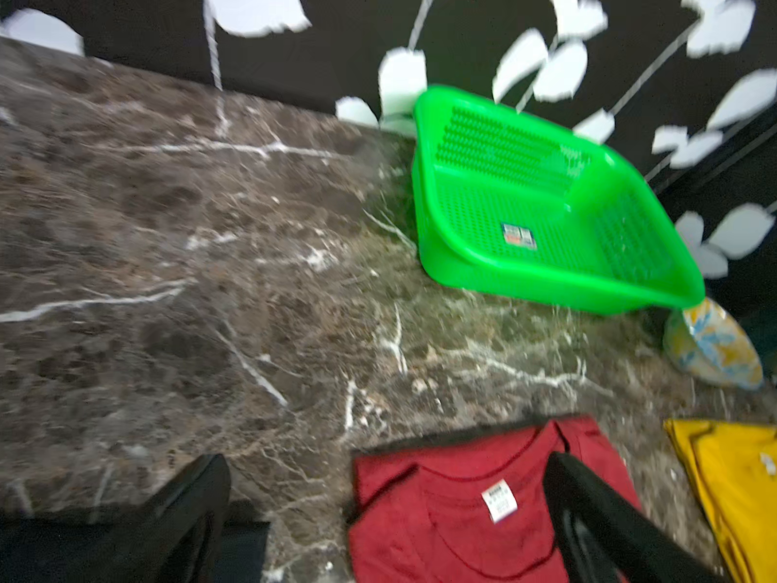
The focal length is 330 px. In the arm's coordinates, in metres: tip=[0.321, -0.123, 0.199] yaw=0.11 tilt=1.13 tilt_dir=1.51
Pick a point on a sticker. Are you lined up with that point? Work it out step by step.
Sticker: at (498, 494)
Where the gripper would land if lowered vertically: (300, 509)
Offset right in the picture ≈ 0.160 m
Offset up in the picture ≈ 0.010 m
Picture right, in the arm's axes = (cos(yaw), sin(yaw)) = (cos(0.11), sin(0.11)) = (0.994, 0.110)
Picture up, in the arm's axes = (-sin(yaw), cos(yaw)) = (-0.110, 0.994)
Move = offset right × picture right + offset up × picture up = 0.160 × (0.994, 0.110) + 0.010 × (-0.110, 0.994) = (0.158, 0.028) m
Goal = tip + move = (0.321, -0.123) + (0.158, 0.028) = (0.479, -0.095) m
Length of the move = √(0.158² + 0.028²) = 0.160 m
Lined up (within 0.02 m)? 0.160 ≥ 0.02, so no
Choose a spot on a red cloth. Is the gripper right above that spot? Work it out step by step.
Red cloth: at (423, 533)
Where the gripper would land if lowered vertically: (300, 509)
Offset right in the picture ≈ 0.089 m
Offset up in the picture ≈ -0.014 m
Picture right, in the arm's axes = (cos(yaw), sin(yaw)) = (cos(0.11), sin(0.11)) = (0.994, 0.110)
Picture up, in the arm's axes = (-sin(yaw), cos(yaw)) = (-0.110, 0.994)
Move = offset right × picture right + offset up × picture up = 0.089 × (0.994, 0.110) + (-0.014) × (-0.110, 0.994) = (0.090, -0.004) m
Goal = tip + move = (0.321, -0.123) + (0.090, -0.004) = (0.411, -0.127) m
Length of the move = √(0.090² + (-0.004)²) = 0.090 m
Lined up (within 0.02 m)? 0.090 ≥ 0.02, so no
